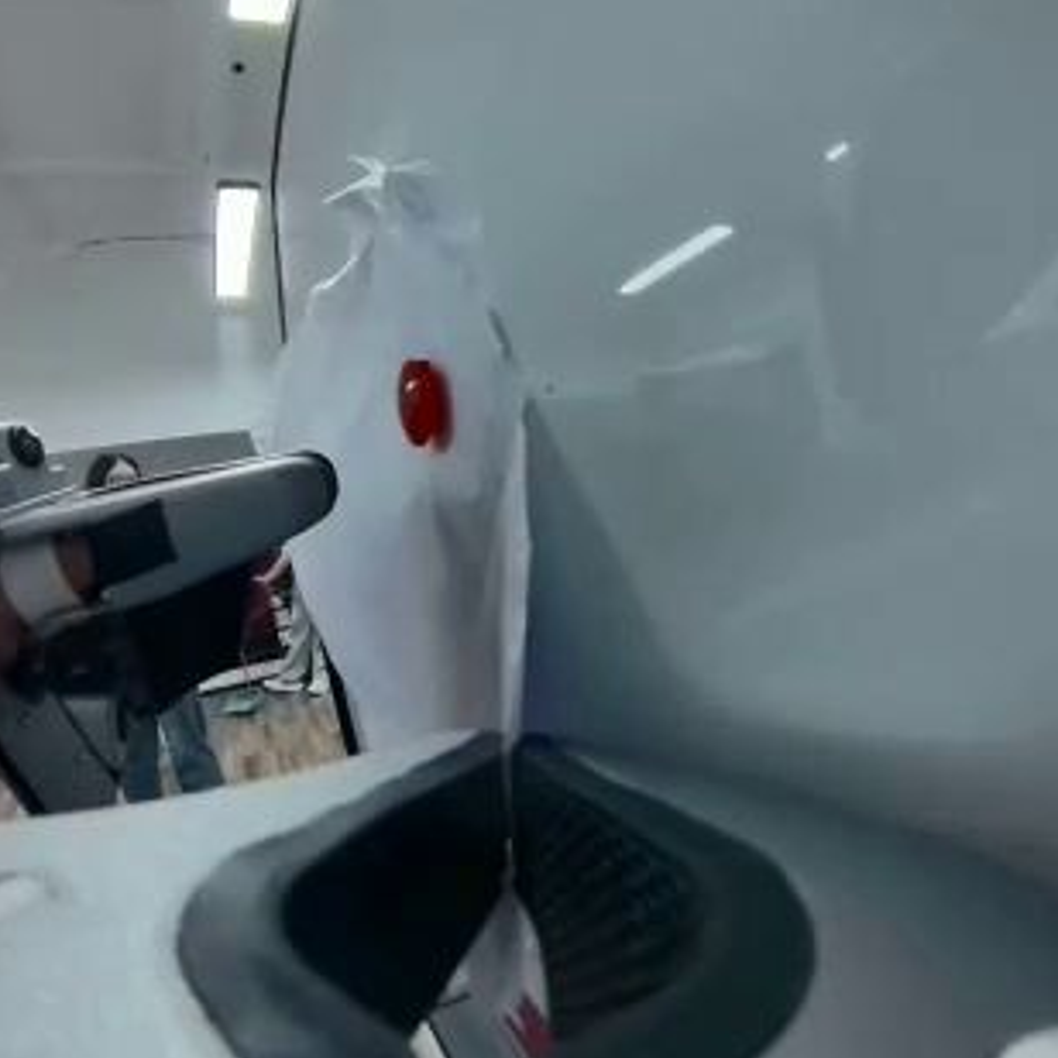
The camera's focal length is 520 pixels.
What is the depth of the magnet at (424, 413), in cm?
16.8
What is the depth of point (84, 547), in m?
0.134
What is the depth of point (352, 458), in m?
0.234
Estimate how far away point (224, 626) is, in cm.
19.0
